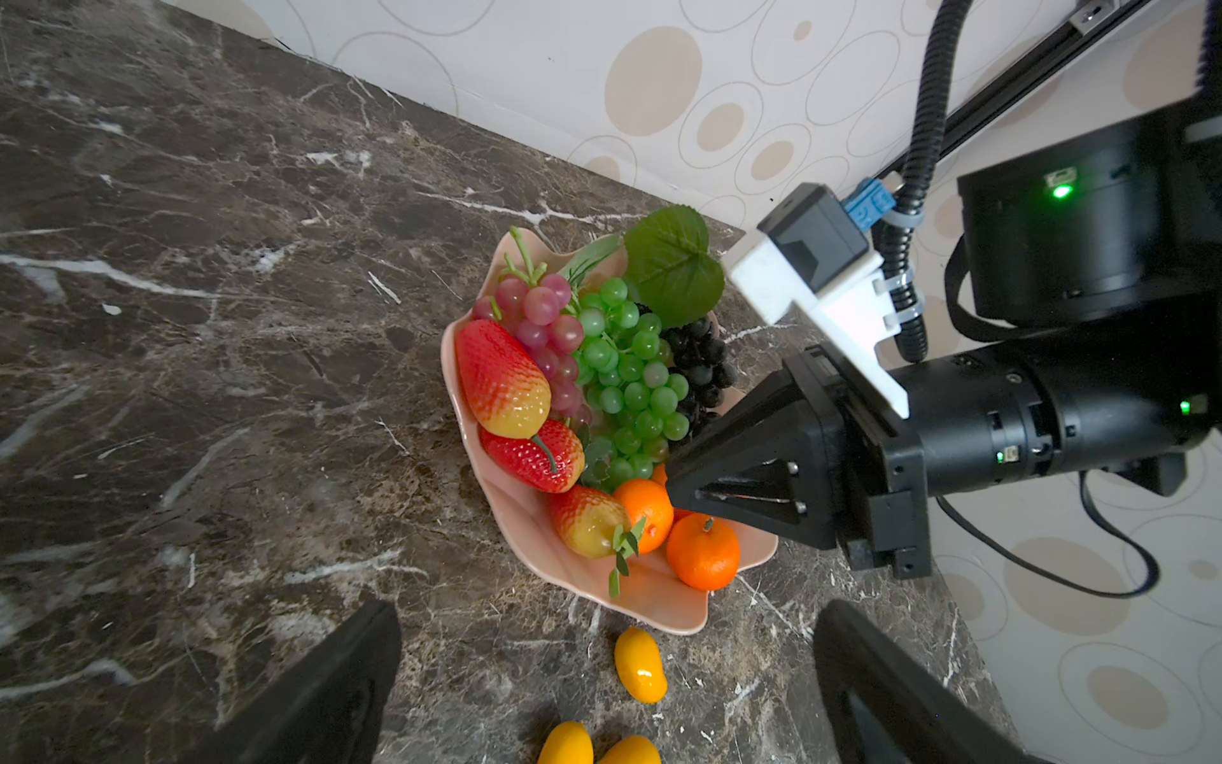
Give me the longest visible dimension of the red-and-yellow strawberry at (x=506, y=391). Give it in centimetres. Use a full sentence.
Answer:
In real life, the red-and-yellow strawberry at (x=506, y=391) is about 6.0 cm long.
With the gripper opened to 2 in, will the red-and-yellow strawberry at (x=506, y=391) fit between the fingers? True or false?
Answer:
true
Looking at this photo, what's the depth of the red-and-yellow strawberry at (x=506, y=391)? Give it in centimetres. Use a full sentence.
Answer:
The depth of the red-and-yellow strawberry at (x=506, y=391) is 19.9 cm.
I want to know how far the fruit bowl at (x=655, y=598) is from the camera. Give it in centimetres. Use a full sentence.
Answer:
Looking through the camera, the fruit bowl at (x=655, y=598) is about 23.0 cm away.
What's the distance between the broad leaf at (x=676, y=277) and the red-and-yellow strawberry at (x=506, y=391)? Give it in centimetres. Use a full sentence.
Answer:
The direct distance between the broad leaf at (x=676, y=277) and the red-and-yellow strawberry at (x=506, y=391) works out to 15.3 cm.
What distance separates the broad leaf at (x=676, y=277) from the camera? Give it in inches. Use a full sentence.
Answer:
In camera coordinates, the broad leaf at (x=676, y=277) has a depth of 11.6 in.
